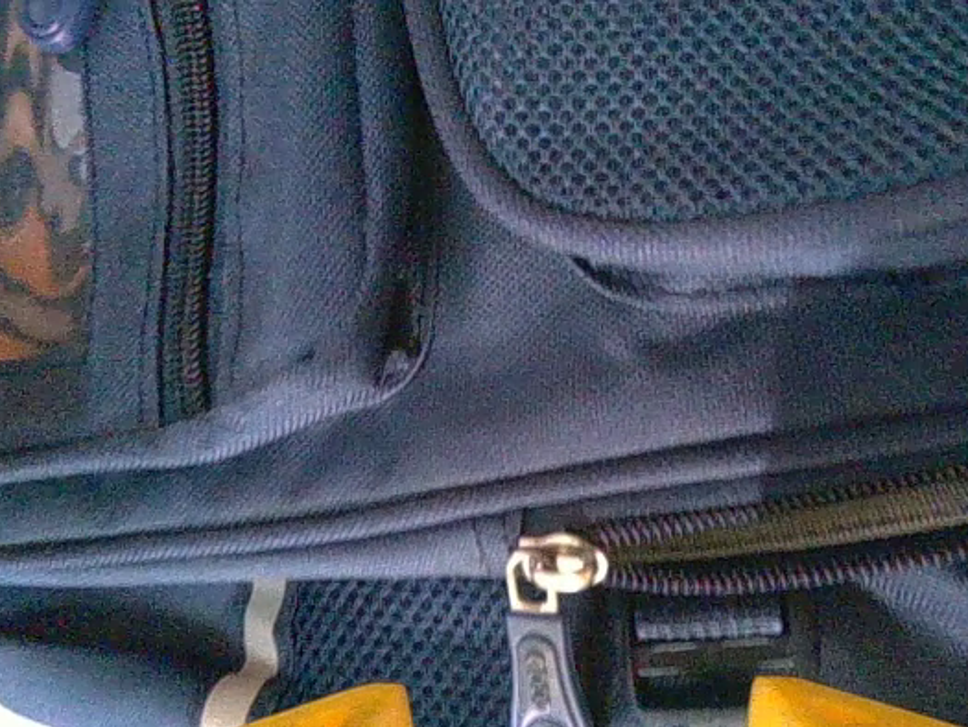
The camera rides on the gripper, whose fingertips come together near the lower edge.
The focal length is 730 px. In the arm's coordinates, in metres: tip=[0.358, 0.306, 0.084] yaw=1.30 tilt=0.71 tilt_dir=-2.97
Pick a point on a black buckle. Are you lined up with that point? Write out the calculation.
Black buckle: pixel (708, 665)
Spot straight below the gripper: (629, 690)
Gap right in the picture ~ 0.013 m
Gap up in the picture ~ 0.003 m
Picture right, in the arm's axes = (cos(yaw), sin(yaw)) = (cos(1.30), sin(1.30)) = (0.267, 0.964)
Picture up, in the arm's axes = (-sin(yaw), cos(yaw)) = (-0.964, 0.267)
Move = gap right * picture right + gap up * picture up = 0.013 * (0.267, 0.964) + 0.003 * (-0.964, 0.267) = (0.001, 0.013) m
Goal = tip + move = (0.358, 0.306) + (0.001, 0.013) = (0.359, 0.319) m
Length of the move = sqrt(0.001**2 + 0.013**2) = 0.013 m
Lined up (within 0.02 m)? 0.013 < 0.02, so yes
